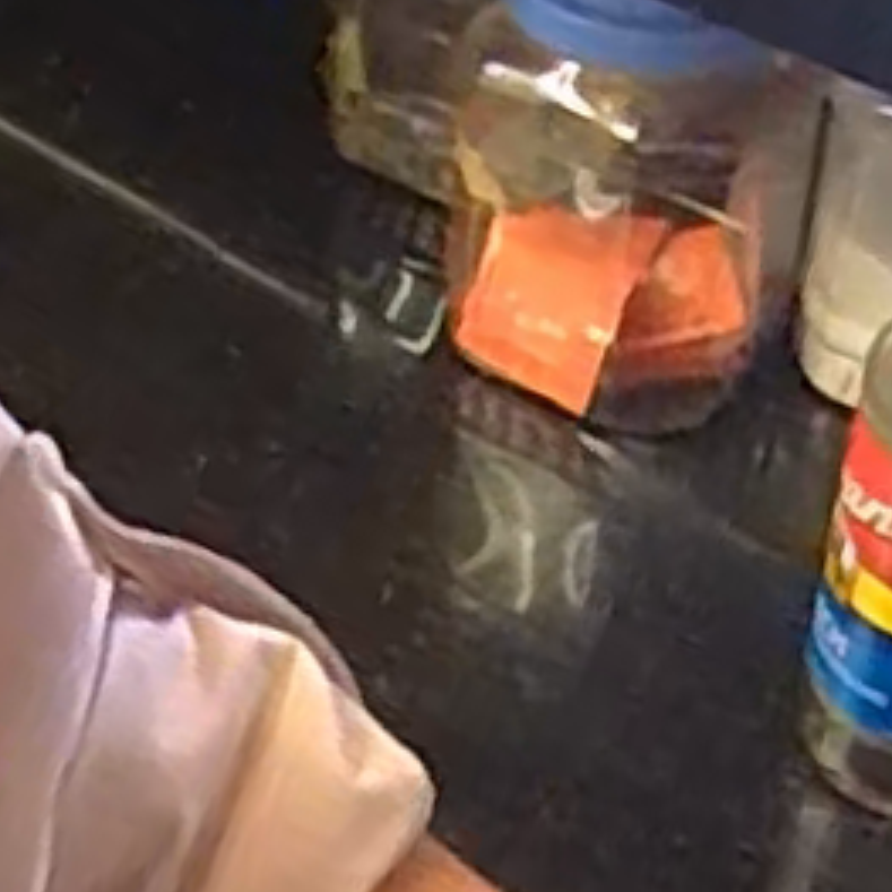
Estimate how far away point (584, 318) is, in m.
0.875
